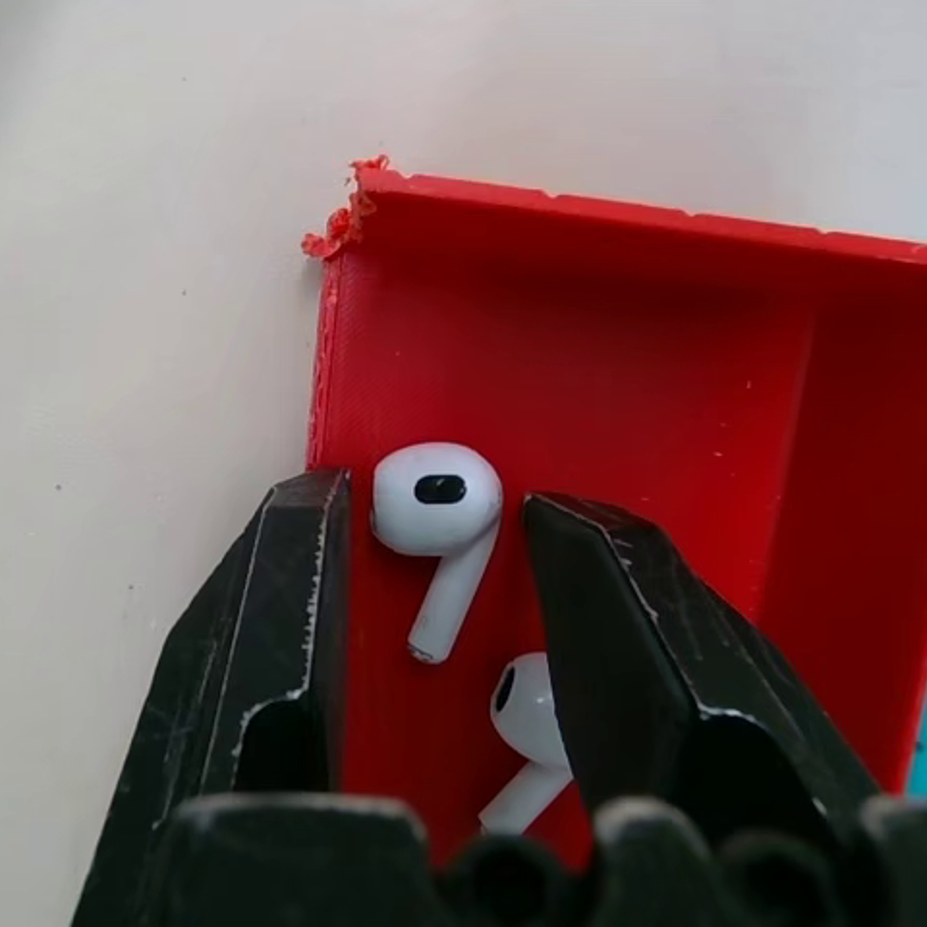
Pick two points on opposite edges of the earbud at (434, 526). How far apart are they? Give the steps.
Actual size ~ 3.0 cm
Edges: (425, 661), (441, 443)
Size in pixels = sqrt((441 - 425)**2 + (661 - 443)**2) = 219 px
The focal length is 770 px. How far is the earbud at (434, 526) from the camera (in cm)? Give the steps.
Depth = focal length * actual size / size in pixels = 770 * 3.0 / 219 = 10.5 cm
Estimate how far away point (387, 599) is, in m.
0.107
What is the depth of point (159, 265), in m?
0.103
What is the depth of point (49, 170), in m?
0.101
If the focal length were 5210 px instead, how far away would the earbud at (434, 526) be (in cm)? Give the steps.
Depth = focal length * actual size / size in pixels = 5210 * 3.0 / 219 = 71.4 cm
